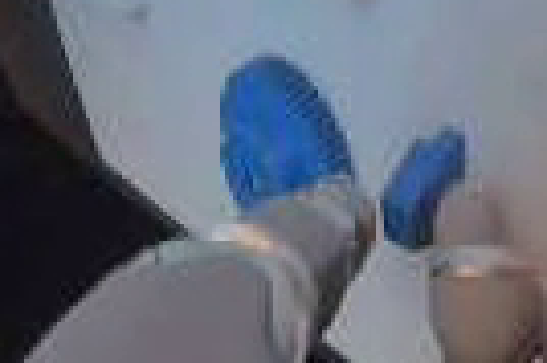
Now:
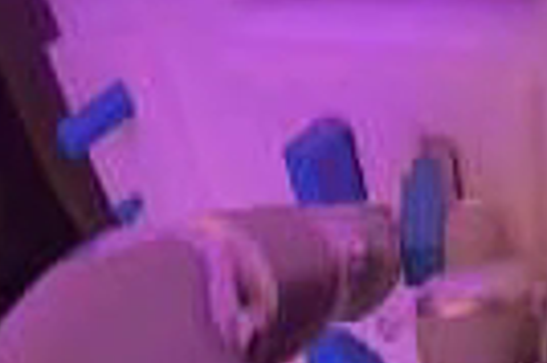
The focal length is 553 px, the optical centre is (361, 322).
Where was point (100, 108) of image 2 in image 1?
out of view
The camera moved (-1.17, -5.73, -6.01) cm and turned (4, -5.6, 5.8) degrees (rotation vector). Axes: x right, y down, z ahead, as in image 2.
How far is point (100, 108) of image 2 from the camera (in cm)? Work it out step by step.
Same point in image 1: out of view, so can't triangulate
Estimated depth ~ 23.4 cm
